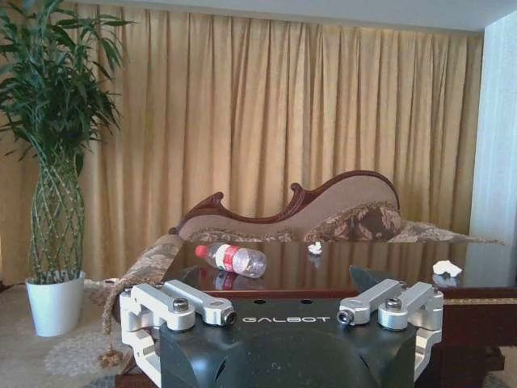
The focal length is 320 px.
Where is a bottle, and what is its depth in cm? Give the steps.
Pixel: (245, 262)
Edges: (227, 270), (234, 245)
Size in pixels = √((234 − 227)² + (270 − 245)²) = 26 px
True size ≈ 6.3 cm
Depth = focal length × true size / size in pixels = 320 × 6.3 / 26 = 77.5 cm
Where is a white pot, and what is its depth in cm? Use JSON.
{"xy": [56, 303], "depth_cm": 198.1}
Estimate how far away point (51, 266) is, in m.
2.045
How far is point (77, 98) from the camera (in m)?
1.935
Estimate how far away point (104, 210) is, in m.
2.686
